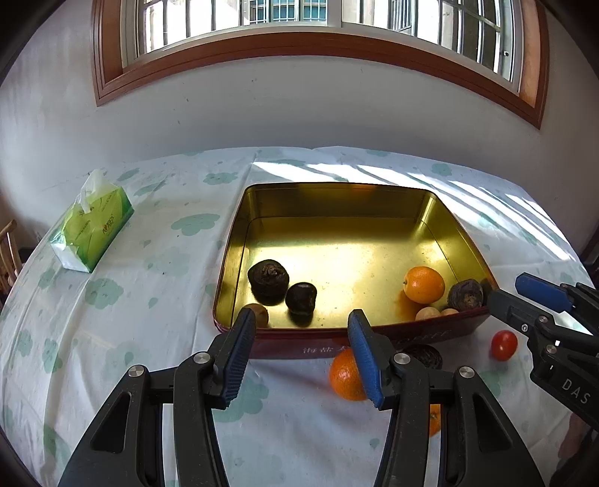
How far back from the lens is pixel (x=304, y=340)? 13.6 centimeters.
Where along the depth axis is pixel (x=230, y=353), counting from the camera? 7.9 centimeters.
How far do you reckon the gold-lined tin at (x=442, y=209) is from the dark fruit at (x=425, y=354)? 17.9 centimeters.
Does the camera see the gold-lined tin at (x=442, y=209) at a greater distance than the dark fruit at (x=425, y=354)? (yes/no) Yes.
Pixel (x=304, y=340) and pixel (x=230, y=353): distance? 6.7 centimeters.
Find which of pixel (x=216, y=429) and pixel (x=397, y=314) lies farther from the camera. Pixel (x=397, y=314).
